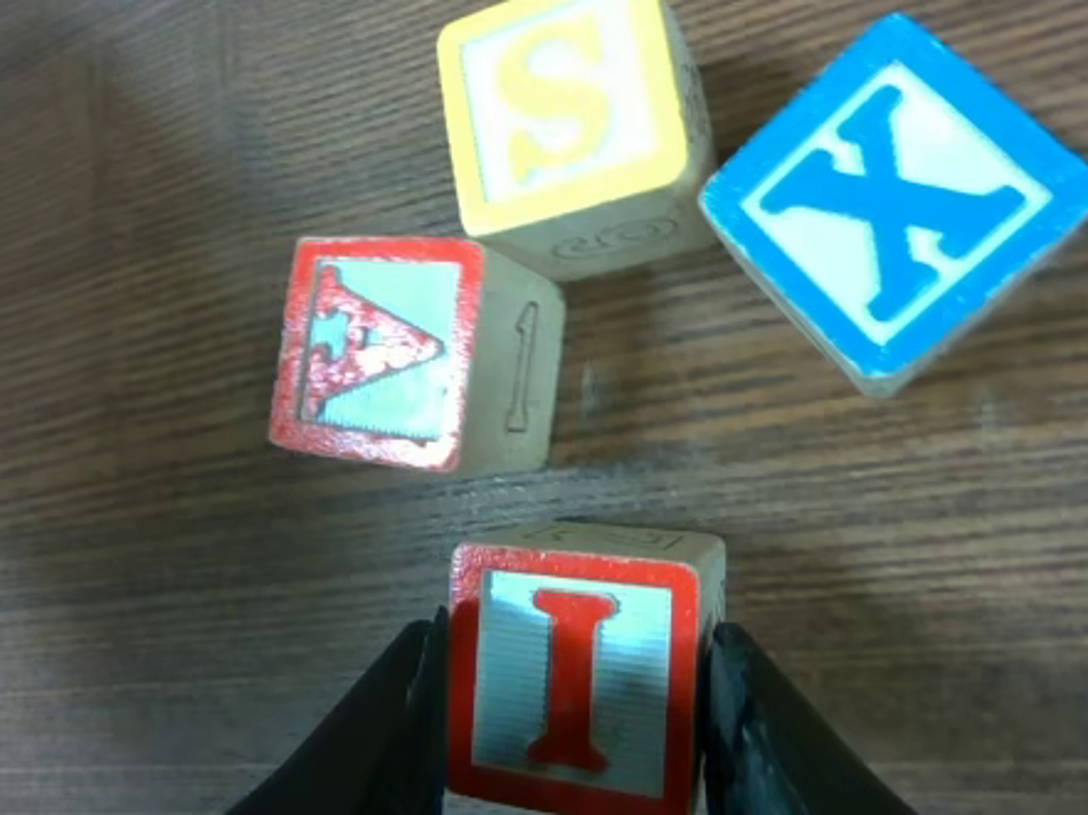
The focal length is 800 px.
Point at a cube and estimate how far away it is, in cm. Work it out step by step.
Pixel: (901, 193)
Opposite edges: (781, 308), (1006, 96)
Span in pixels = √((1006 - 781)² + (308 - 96)²) = 309 px
True span ≈ 3.1 cm
Depth = focal length · true span / span in pixels = 800 · 3.1 / 309 = 8.0 cm
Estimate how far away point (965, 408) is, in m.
0.107
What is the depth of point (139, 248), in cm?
16.1
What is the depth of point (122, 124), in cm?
16.7
